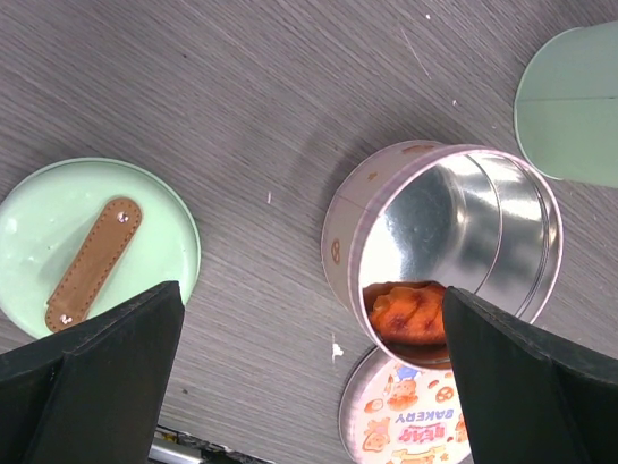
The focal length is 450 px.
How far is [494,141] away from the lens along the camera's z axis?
310 mm

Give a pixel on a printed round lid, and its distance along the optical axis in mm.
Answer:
[408, 416], 331 mm

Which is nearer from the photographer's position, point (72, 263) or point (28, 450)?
point (28, 450)

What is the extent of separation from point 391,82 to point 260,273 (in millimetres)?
147

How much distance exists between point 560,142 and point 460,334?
0.691 feet

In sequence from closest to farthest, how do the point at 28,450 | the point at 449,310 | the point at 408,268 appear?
the point at 28,450
the point at 449,310
the point at 408,268

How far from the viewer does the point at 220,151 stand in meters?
0.262

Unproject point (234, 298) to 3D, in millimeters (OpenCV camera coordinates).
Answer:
(-48, 43, 286)

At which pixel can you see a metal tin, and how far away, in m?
(454,252), 0.323 m

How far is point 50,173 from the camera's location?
22.4 cm

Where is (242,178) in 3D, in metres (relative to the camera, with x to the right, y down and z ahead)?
(-0.040, -0.032, 0.269)

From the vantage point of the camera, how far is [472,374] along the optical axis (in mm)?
119

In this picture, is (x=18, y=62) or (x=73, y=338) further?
(x=18, y=62)

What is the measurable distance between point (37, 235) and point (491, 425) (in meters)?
0.220

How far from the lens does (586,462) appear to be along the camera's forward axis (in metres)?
0.069

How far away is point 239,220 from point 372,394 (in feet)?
0.516

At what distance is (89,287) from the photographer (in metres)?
0.224

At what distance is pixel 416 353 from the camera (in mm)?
279

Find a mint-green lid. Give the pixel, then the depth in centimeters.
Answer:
(34, 218), 22.1 centimeters

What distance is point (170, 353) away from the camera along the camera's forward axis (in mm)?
137
